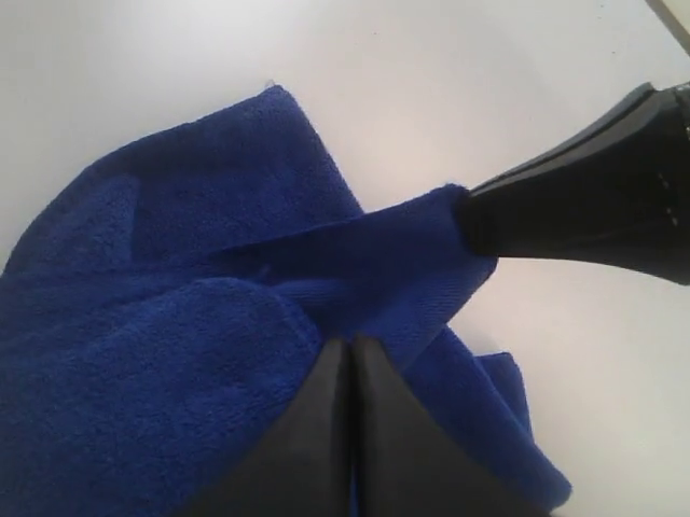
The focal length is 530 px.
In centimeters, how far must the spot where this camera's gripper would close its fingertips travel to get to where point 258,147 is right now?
15.5

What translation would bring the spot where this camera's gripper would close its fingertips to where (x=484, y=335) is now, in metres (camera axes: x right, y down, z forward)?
(0.072, 0.021, 0.156)

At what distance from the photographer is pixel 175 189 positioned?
22.8 cm

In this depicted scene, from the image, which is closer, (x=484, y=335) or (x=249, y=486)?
(x=249, y=486)

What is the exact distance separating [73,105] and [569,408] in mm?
278

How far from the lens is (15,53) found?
8.60 inches

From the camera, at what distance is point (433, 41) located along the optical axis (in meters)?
0.345

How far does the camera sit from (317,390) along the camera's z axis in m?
0.090

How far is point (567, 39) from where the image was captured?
0.424m

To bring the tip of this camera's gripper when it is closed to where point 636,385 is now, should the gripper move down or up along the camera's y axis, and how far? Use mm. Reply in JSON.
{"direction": "down", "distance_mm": 56}

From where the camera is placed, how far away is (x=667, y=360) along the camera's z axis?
1.091ft

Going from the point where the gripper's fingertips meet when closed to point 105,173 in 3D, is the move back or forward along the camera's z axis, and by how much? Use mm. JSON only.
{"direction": "forward", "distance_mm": 93}

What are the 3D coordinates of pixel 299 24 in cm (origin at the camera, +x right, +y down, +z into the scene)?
(-2.4, -11.7, 29.7)

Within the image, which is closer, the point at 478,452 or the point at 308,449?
the point at 308,449

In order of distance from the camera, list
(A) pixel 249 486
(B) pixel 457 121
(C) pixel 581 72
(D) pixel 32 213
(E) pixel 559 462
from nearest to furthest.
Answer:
(A) pixel 249 486 < (D) pixel 32 213 < (E) pixel 559 462 < (B) pixel 457 121 < (C) pixel 581 72

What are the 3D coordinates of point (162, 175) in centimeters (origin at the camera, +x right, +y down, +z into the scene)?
(-7.7, -2.5, 22.7)

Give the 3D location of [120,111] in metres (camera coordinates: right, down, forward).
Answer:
(-0.095, -0.052, 0.228)

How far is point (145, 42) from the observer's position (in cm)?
24.8

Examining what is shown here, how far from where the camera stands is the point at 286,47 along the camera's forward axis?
28.6 cm

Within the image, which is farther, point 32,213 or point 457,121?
point 457,121

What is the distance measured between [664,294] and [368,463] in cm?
35.6

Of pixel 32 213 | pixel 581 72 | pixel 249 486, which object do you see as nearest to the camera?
pixel 249 486

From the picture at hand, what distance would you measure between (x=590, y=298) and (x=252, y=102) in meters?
0.229

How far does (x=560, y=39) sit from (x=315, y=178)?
27.6 cm

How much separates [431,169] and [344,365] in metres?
0.214

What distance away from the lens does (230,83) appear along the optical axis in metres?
0.260

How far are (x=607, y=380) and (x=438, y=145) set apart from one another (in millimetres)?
163
